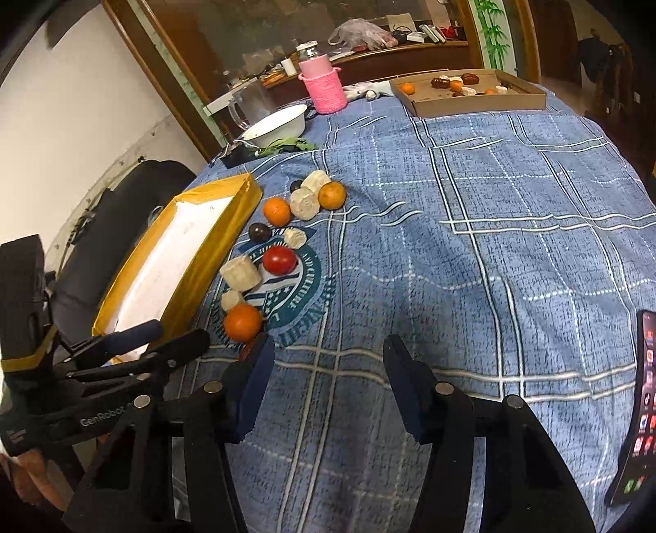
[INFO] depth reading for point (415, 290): 177 millimeters
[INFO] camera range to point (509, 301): 131 millimeters
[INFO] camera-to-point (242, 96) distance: 473 millimeters
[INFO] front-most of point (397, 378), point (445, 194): point (397, 378)
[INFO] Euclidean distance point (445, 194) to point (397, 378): 212 millimeters
